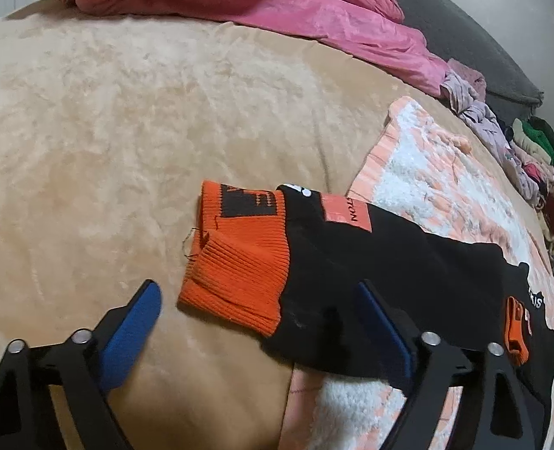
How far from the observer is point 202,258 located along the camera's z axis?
0.379ft

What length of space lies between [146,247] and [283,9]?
60.4cm

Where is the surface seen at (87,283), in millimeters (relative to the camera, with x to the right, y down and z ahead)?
(-94, 30, 104)

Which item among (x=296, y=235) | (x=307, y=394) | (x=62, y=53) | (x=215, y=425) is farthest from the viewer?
(x=62, y=53)

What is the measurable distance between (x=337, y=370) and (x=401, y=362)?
64 mm

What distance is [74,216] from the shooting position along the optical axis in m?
0.116

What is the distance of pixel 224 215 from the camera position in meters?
0.139

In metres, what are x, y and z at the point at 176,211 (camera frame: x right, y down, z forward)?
(-0.059, -0.008, 0.146)

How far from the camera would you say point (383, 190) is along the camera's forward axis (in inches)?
9.02

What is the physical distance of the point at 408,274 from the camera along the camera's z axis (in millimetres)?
174

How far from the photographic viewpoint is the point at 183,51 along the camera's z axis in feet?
0.860

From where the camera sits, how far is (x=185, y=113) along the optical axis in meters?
0.196

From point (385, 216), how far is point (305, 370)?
0.134 meters

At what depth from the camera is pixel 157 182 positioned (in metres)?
0.151

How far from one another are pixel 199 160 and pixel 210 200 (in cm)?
4.9

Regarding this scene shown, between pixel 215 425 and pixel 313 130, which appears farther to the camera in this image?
pixel 313 130

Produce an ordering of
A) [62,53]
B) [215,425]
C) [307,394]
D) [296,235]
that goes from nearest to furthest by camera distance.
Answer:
[215,425] → [307,394] → [296,235] → [62,53]

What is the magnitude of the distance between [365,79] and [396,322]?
0.522 meters

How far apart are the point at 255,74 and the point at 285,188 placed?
0.204 m

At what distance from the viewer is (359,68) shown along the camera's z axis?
50.8 centimetres

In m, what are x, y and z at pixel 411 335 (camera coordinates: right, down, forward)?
(0.047, 0.038, 0.076)

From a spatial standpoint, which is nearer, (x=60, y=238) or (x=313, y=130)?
(x=60, y=238)

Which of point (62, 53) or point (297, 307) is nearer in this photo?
point (297, 307)
